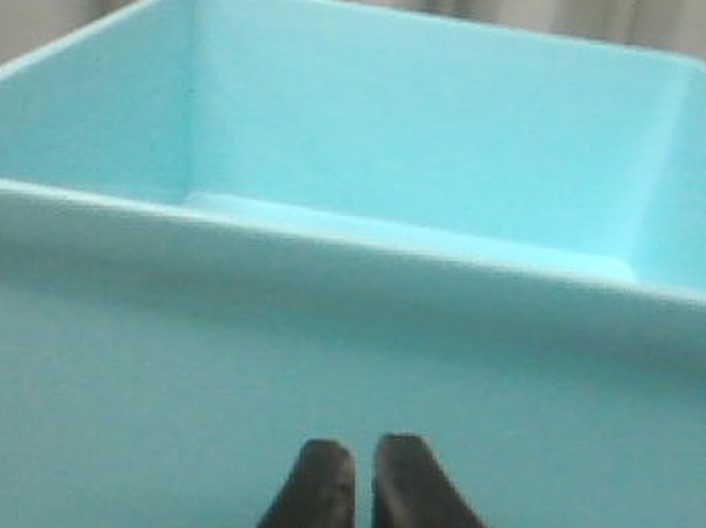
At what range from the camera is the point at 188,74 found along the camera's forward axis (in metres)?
0.461

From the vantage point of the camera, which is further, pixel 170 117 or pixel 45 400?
pixel 170 117

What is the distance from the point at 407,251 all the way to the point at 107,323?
0.188 feet

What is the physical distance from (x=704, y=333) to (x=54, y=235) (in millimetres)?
117

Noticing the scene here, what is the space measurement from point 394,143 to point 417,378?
1.005ft

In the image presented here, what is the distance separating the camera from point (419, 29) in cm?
46.7

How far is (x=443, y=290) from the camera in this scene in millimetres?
179

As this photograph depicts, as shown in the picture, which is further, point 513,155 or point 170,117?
point 513,155

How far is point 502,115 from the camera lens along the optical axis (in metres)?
0.476

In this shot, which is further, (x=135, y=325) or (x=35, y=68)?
(x=35, y=68)

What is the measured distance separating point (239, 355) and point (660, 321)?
7.7cm

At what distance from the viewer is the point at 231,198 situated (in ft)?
1.614

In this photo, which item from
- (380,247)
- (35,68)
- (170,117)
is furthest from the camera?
(170,117)

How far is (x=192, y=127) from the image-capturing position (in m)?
0.482

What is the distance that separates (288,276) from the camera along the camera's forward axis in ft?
0.591

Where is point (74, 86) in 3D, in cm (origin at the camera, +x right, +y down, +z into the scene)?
(-8.3, -5.3, 30.0)

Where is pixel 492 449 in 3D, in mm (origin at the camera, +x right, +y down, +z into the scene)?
(27, 36, 192)

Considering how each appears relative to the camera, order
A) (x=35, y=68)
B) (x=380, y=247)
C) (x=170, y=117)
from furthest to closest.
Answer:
(x=170, y=117)
(x=35, y=68)
(x=380, y=247)

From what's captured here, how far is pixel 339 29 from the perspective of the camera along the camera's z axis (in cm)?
46.9

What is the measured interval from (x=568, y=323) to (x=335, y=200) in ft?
1.046

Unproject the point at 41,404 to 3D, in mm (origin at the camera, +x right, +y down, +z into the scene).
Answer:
(-60, 27, 194)

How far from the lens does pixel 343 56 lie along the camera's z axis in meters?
0.472
